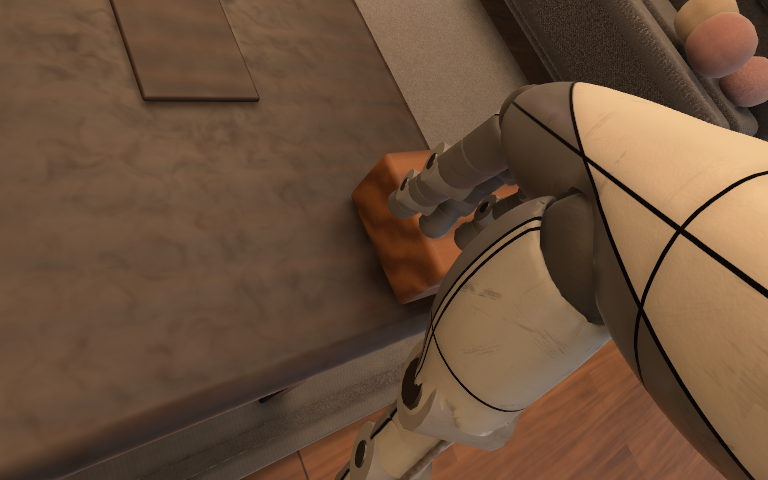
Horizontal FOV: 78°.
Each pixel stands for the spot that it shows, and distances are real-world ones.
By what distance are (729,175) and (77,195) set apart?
1.560ft

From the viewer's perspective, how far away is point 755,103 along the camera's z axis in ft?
7.277

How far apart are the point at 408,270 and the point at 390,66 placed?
1.750 meters

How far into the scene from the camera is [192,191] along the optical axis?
476 mm

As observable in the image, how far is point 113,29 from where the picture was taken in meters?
0.515

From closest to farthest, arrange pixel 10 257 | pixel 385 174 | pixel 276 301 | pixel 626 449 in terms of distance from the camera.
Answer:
1. pixel 10 257
2. pixel 276 301
3. pixel 385 174
4. pixel 626 449

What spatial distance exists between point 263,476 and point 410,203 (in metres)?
1.125

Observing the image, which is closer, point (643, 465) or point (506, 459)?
point (506, 459)

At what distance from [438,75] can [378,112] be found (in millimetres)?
1688

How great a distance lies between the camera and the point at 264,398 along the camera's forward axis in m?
1.141

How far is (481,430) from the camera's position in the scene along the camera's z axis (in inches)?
4.14

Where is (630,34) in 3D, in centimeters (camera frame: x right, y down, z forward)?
(101.1, -84.3, 195.8)

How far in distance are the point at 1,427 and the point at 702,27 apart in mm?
2439

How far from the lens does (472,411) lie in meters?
0.101

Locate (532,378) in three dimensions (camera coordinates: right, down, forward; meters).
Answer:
(0.029, 0.027, 0.092)

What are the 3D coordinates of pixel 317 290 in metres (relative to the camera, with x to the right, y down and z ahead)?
(-0.069, 0.053, 0.497)

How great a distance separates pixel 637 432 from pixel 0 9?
2.174 metres

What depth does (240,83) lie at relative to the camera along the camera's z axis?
0.560 metres

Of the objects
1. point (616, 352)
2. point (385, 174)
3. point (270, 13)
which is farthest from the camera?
point (616, 352)

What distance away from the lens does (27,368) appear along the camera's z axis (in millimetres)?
347

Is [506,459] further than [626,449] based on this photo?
No

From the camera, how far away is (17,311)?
359 millimetres

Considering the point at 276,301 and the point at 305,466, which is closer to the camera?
the point at 276,301
